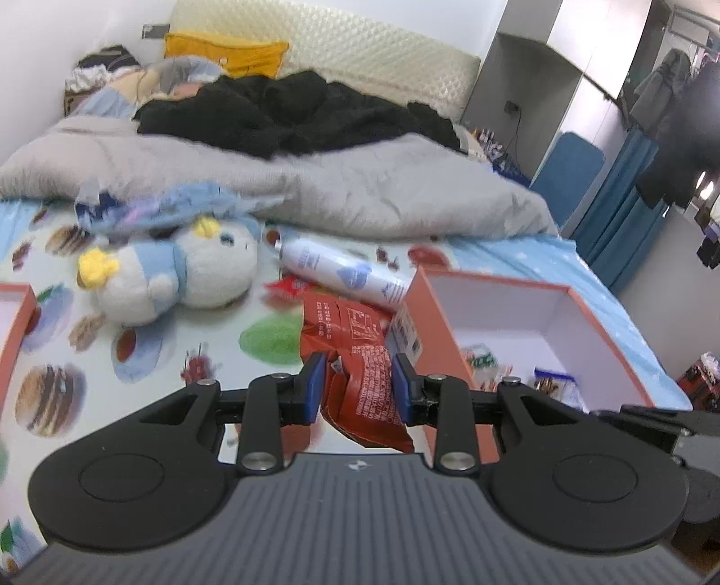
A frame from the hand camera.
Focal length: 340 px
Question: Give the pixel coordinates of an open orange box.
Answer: (443, 333)

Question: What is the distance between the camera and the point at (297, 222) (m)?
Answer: 0.628

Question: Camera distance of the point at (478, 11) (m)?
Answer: 1.483

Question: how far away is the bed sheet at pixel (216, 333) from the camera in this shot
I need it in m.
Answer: 0.406

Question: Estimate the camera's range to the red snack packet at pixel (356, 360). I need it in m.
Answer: 0.150

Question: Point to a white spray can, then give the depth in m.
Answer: (342, 272), 0.503 m

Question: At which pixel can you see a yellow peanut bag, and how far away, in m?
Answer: no yellow peanut bag visible

